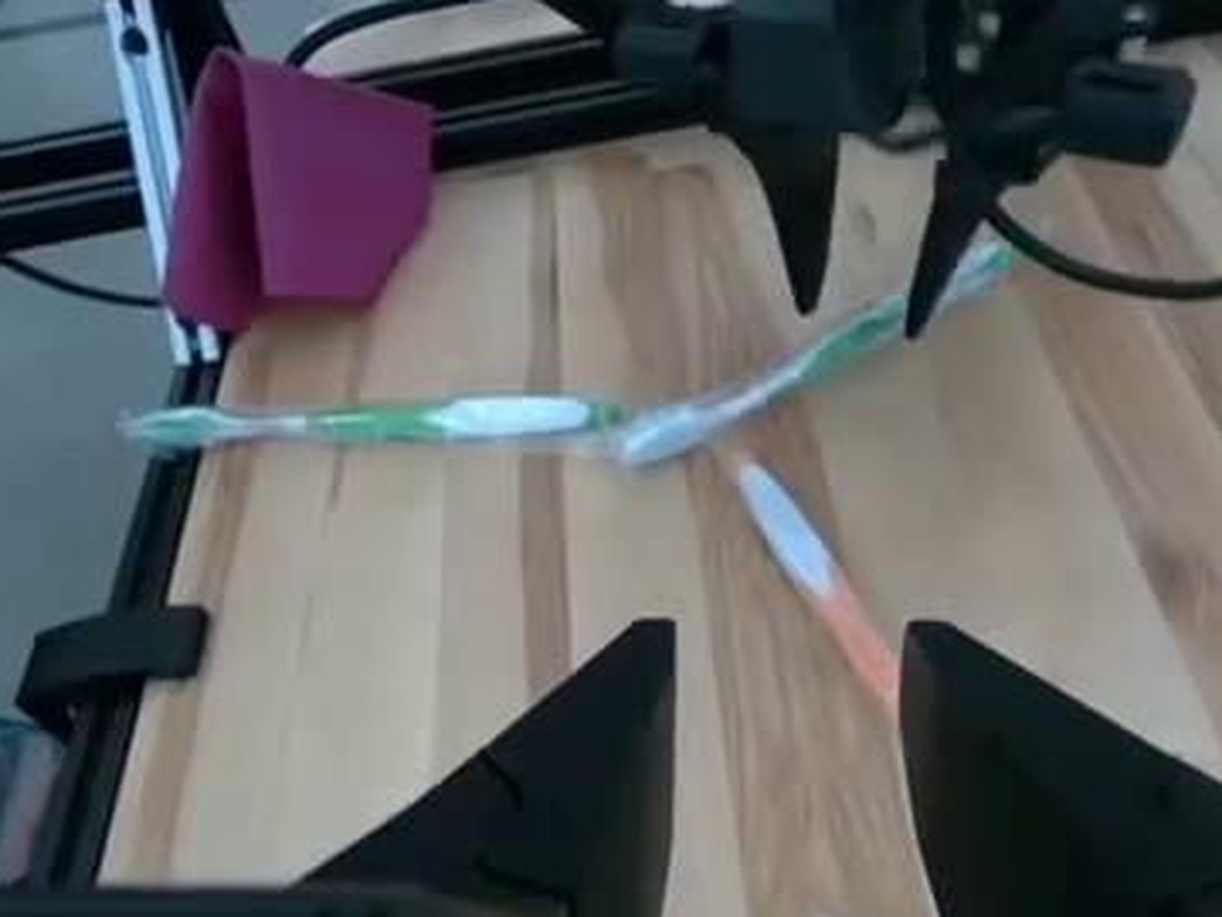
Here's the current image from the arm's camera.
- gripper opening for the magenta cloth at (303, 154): 9.4 centimetres.
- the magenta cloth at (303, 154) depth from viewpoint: 44.5 centimetres.
